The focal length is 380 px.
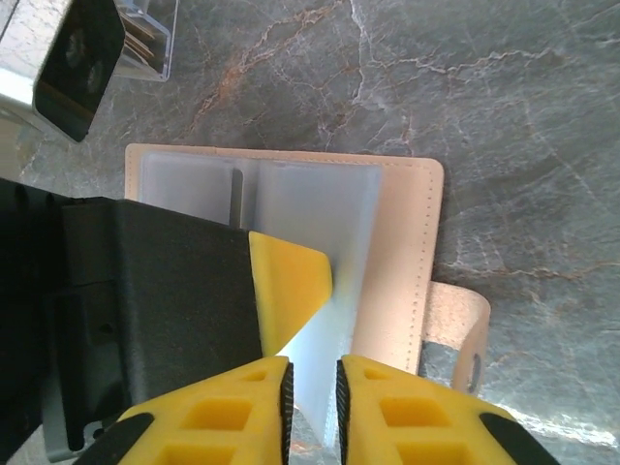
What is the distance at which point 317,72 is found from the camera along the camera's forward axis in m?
0.149

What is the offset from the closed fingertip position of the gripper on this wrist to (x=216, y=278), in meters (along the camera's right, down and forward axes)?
(-0.025, -0.023, 0.002)

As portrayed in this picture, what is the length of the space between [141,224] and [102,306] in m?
0.022

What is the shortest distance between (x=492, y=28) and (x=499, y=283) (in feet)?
0.273

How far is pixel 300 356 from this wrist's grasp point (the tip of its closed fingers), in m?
0.065

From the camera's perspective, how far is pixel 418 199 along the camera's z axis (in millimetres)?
135

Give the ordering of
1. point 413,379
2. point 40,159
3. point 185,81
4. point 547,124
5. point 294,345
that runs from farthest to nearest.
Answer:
point 40,159 → point 185,81 → point 294,345 → point 547,124 → point 413,379

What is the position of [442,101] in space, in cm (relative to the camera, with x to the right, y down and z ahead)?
(4.4, -4.4, 13.0)

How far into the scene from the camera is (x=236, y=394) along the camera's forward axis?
7.0cm

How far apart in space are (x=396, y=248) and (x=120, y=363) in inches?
3.70

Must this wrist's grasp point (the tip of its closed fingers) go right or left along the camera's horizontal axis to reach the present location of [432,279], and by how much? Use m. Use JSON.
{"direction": "right", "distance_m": 0.042}

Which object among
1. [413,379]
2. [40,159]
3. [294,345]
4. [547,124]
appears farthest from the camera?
[40,159]

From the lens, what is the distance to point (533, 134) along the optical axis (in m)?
0.119

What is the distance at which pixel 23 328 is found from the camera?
0.261 ft

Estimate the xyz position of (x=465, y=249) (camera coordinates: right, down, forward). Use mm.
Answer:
(52, 7, 131)

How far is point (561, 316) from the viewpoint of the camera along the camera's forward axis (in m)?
0.120

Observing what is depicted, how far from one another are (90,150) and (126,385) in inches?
6.80

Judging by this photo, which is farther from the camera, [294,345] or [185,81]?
[185,81]

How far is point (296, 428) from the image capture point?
0.169 meters

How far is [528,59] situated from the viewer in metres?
0.117

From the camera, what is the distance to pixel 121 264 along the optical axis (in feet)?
0.291

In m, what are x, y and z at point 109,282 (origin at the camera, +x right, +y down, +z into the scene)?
(-0.049, 0.013, 0.091)

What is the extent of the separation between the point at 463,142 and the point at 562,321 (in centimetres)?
6.6

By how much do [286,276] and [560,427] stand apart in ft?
0.339

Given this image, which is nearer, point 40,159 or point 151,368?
point 151,368

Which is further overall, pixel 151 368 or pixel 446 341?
pixel 446 341

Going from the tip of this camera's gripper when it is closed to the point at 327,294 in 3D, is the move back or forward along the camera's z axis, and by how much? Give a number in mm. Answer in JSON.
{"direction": "forward", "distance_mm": 38}
